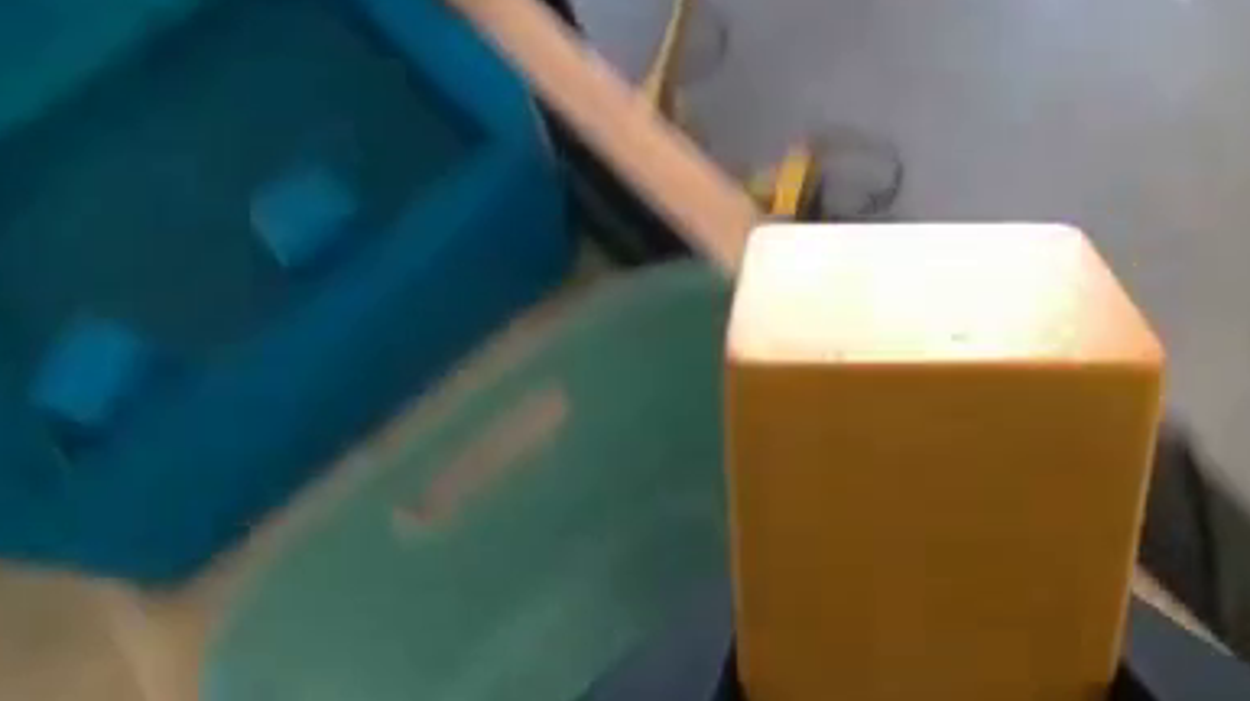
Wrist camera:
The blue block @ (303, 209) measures 1.2 in across.
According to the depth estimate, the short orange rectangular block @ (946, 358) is 2.7 in from the camera.
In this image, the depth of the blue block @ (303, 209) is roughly 12.8 in.
